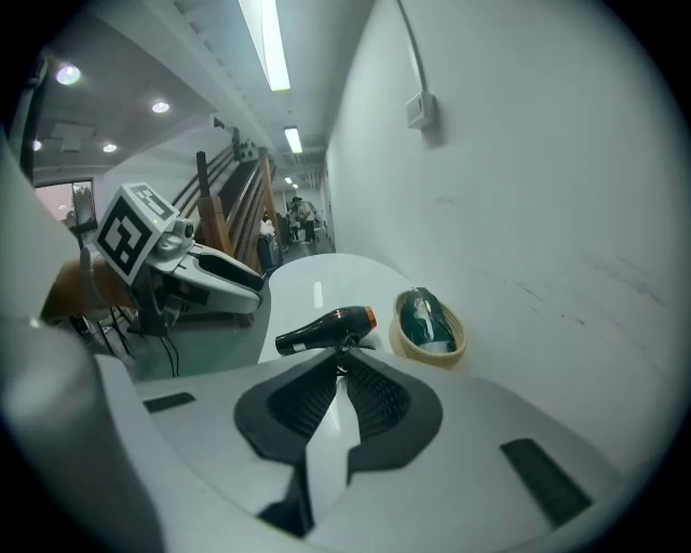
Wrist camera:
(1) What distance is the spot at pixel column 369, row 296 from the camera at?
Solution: ~584 millimeters
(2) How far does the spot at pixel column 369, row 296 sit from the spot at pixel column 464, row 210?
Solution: ~404 millimeters
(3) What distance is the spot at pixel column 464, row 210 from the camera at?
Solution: ~334 millimeters
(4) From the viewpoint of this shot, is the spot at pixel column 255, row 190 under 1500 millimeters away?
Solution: no
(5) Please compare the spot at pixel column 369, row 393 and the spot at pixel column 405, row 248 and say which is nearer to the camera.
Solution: the spot at pixel column 369, row 393
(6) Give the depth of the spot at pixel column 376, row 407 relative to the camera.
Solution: ~74 millimeters
